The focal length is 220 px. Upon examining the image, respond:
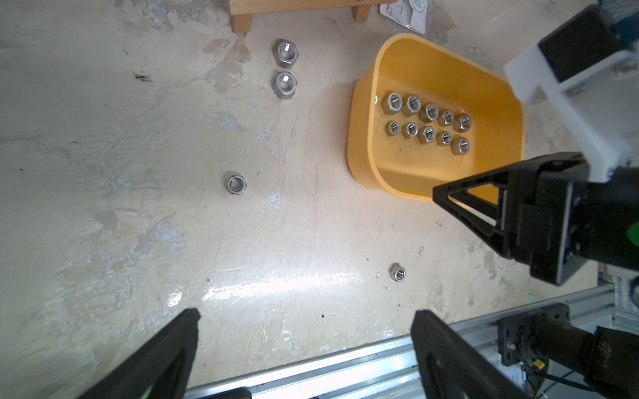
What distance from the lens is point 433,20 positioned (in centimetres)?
33.4

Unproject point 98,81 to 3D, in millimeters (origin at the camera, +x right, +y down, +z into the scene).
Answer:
(-190, -95, 200)

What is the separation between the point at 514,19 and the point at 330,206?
1.573ft

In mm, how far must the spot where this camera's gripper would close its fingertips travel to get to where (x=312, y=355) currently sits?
214

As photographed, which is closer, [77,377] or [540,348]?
[77,377]

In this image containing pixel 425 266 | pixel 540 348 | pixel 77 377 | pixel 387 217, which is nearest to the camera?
pixel 77 377

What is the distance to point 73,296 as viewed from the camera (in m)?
0.192

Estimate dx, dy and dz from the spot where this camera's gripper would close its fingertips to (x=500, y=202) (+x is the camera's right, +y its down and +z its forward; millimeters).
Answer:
(147, -44, 77)

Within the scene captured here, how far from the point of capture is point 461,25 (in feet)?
1.164

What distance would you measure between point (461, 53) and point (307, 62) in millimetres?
268

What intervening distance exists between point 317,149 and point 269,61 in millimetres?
107

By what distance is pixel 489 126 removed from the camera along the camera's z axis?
0.339m

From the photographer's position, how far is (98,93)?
0.200 m

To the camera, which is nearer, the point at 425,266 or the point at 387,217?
the point at 387,217

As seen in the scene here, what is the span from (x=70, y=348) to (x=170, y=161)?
0.560 ft

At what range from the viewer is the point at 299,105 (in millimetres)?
263

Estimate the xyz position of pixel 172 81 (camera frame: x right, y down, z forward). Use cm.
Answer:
(-13.5, -10.4, 22.0)

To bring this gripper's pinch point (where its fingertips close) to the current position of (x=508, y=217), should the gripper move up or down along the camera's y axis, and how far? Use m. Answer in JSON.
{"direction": "up", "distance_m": 0.035}

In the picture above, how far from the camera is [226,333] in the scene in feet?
0.765

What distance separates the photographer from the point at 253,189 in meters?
0.245

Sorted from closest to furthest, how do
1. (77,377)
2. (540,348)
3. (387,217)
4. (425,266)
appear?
(77,377)
(387,217)
(425,266)
(540,348)

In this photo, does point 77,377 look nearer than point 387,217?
Yes

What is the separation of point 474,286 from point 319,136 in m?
0.340

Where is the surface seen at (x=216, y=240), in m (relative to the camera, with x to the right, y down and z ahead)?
(-0.097, 0.045, 0.232)

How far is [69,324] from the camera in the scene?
190mm

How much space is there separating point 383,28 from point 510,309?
0.480 m

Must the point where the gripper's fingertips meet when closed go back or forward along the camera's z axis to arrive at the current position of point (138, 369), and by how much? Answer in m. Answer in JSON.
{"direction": "back", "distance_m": 0.031}
